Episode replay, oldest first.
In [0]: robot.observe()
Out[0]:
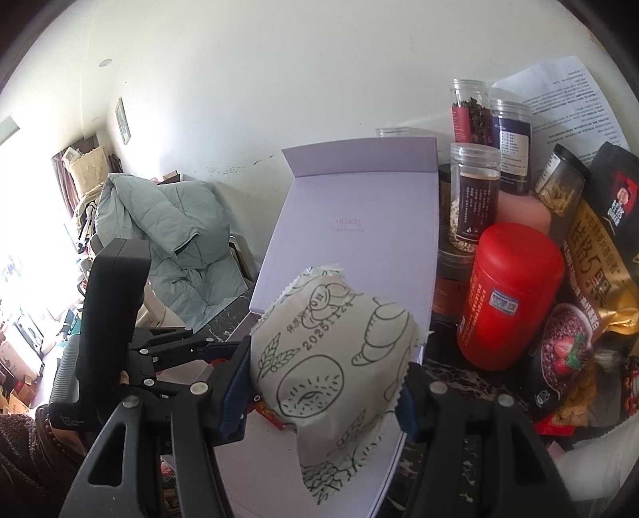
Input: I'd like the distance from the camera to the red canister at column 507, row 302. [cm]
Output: Approximately 17.1 centimetres.
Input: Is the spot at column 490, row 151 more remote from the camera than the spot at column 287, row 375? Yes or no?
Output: yes
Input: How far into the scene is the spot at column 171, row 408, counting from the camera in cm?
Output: Looks like 6.0 centimetres.
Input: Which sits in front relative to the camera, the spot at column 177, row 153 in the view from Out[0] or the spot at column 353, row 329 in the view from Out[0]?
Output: It looks like the spot at column 353, row 329 in the view from Out[0] is nearer.
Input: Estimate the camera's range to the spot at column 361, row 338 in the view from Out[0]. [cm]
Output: That's 8.3 centimetres.
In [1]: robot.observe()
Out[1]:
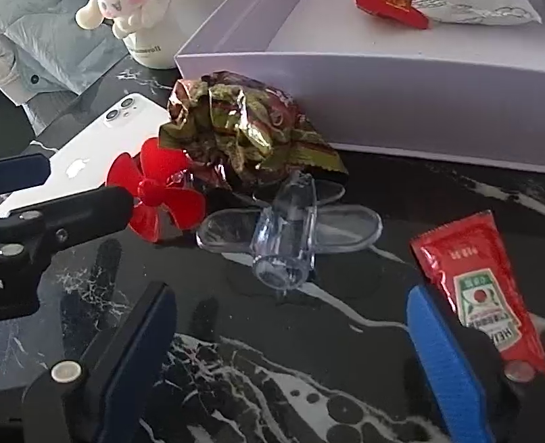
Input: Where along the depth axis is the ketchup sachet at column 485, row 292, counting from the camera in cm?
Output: I'd estimate 14.4 centimetres.
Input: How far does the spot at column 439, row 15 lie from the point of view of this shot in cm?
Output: Roughly 24.0 centimetres.
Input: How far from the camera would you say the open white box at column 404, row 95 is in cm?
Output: It's about 17.2 centimetres away.
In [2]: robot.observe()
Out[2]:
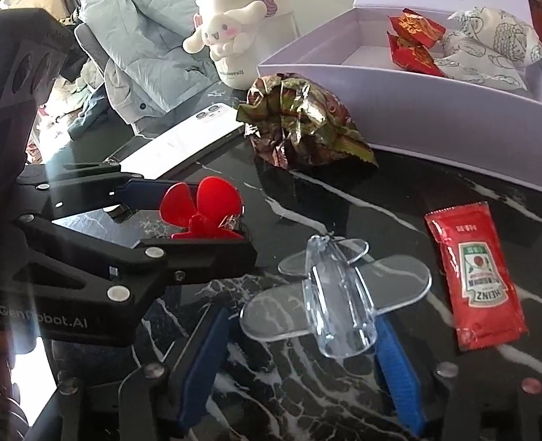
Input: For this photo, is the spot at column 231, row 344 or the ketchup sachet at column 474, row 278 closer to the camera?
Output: Going with the ketchup sachet at column 474, row 278.
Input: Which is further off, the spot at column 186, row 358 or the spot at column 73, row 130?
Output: My answer is the spot at column 73, row 130.
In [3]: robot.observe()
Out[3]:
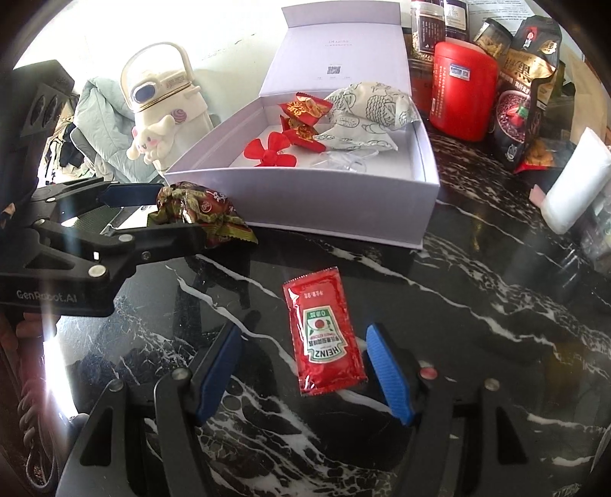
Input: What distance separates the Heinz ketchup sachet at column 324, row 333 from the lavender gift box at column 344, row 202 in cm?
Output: The distance is about 8.5 centimetres.
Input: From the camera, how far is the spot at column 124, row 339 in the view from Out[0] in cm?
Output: It's roughly 8.6 centimetres from the lens.
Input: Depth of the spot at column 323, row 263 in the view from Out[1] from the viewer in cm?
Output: Estimated at 18.1 centimetres.
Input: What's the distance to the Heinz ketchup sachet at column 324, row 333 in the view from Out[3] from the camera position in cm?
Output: That's 13.1 centimetres.
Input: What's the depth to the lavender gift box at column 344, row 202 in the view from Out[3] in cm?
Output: Somewhere near 15.2 centimetres.
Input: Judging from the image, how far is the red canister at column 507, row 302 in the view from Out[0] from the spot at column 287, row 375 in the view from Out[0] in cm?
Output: Roughly 20.3 centimetres.
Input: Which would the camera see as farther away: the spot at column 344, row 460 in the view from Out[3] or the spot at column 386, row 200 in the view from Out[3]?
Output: Farther: the spot at column 386, row 200 in the view from Out[3]
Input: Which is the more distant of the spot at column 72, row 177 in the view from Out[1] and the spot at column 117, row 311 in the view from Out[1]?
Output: The spot at column 72, row 177 in the view from Out[1] is more distant.
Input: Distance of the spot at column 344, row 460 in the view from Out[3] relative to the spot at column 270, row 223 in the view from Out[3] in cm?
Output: I'd say 18.0 centimetres.
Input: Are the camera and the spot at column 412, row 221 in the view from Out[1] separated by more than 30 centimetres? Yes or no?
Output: no
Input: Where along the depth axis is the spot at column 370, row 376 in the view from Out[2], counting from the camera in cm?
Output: Around 10.7 centimetres.
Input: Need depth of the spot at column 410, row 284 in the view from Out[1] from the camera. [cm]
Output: 16.4 centimetres or so.
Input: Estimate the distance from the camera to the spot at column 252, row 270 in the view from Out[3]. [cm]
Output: Looks like 17.4 centimetres.
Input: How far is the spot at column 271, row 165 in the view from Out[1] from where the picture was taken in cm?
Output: The depth is 17.8 centimetres.
